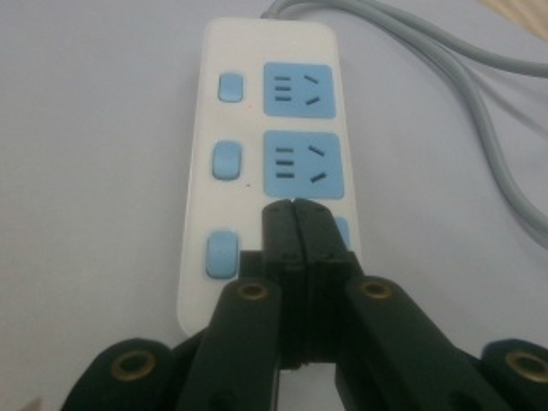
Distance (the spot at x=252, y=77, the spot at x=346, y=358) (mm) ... 147
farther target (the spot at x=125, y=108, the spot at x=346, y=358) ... spot at x=125, y=108
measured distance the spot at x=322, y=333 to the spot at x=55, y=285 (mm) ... 133
